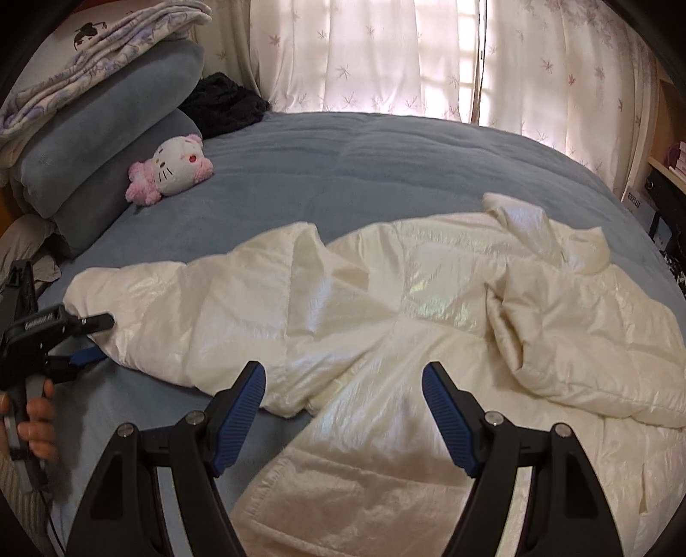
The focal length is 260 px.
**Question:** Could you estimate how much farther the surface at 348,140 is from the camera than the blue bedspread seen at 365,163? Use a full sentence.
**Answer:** From the viewpoint, the surface at 348,140 is farther than the blue bedspread seen at 365,163 by approximately 10.4 centimeters.

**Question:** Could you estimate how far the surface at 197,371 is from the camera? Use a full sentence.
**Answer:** Judging by eye, the surface at 197,371 is 18.0 centimeters from the camera.

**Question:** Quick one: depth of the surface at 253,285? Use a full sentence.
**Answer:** Seen from the camera, the surface at 253,285 lies at a depth of 20.5 centimeters.

